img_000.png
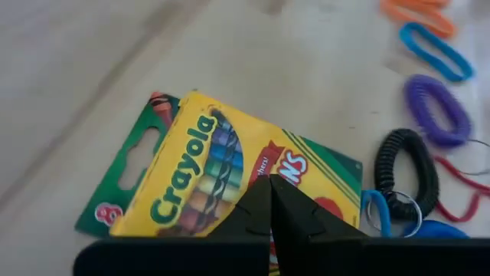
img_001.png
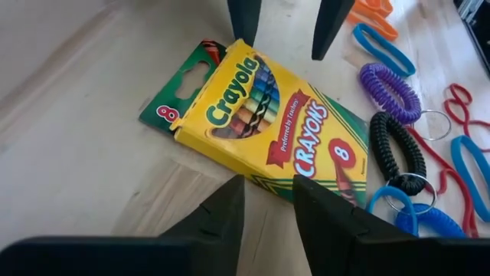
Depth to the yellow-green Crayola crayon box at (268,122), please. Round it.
Its depth is about 12 cm.
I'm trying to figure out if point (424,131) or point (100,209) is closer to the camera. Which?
Point (100,209) is closer to the camera.
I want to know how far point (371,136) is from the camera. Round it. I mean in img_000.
15 cm, roughly.
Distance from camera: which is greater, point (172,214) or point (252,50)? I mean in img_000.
Point (252,50) sits farther back.
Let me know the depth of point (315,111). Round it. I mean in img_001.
Looks like 13 cm.
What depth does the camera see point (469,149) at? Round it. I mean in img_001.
I'd say 21 cm.
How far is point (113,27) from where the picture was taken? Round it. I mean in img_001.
12 cm from the camera.
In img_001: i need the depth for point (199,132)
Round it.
It's 10 cm away.
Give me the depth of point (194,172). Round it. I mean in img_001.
10 cm.
